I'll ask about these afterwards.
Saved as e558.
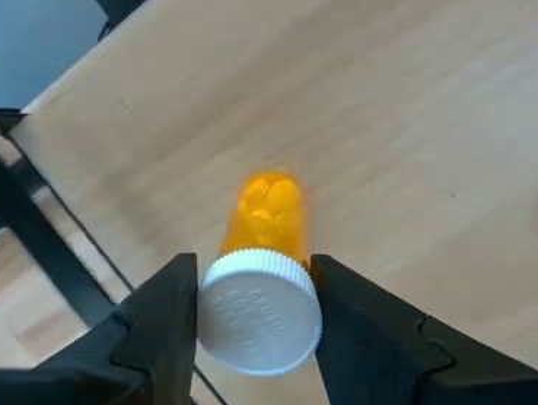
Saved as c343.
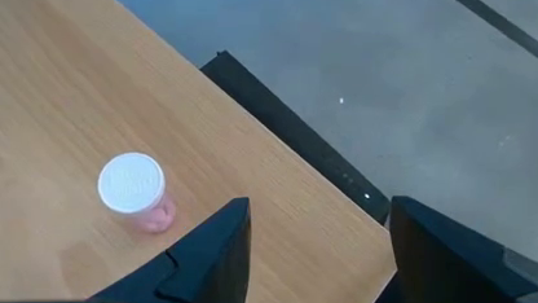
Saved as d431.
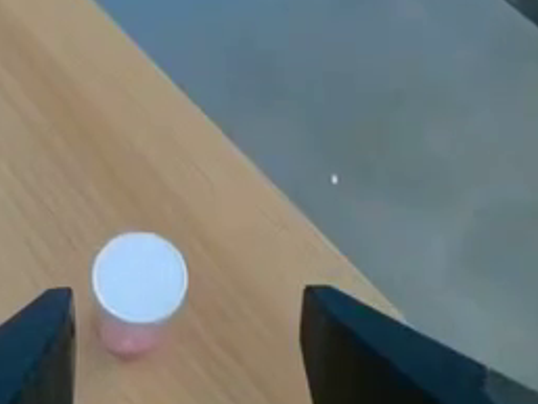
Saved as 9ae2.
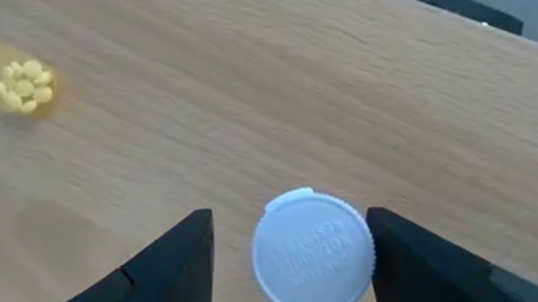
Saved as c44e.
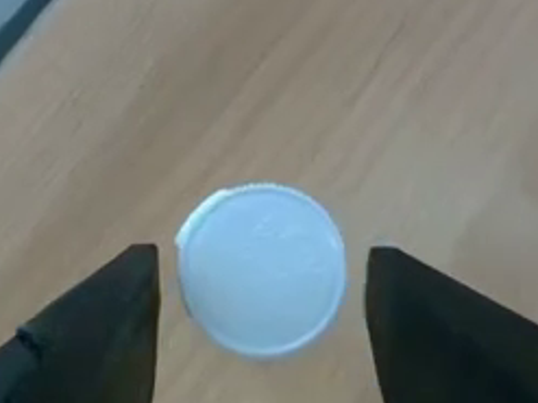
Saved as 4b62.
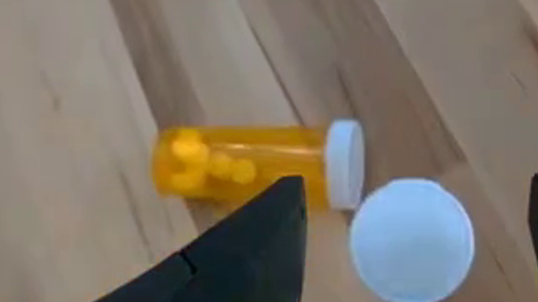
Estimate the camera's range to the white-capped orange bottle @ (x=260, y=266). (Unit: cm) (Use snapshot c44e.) roughly 10.7 cm
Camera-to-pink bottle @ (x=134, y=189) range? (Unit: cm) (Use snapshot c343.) roughly 17.4 cm
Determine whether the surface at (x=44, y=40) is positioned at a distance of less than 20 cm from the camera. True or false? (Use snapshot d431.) false
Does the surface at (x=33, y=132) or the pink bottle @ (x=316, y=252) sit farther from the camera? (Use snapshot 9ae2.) the surface at (x=33, y=132)
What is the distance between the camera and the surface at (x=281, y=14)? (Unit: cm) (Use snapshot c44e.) roughly 17.3 cm
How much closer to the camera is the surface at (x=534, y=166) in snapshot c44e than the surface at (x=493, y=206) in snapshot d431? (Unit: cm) 130.6 cm
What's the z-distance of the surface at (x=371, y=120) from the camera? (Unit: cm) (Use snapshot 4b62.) roughly 19.4 cm
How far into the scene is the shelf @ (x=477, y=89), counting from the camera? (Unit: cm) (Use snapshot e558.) roughly 15.1 cm
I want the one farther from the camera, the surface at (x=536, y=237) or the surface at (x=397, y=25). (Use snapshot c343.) the surface at (x=397, y=25)
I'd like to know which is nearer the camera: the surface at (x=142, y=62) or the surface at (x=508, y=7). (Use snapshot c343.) the surface at (x=142, y=62)
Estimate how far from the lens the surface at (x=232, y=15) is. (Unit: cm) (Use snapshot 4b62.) roughly 21.8 cm
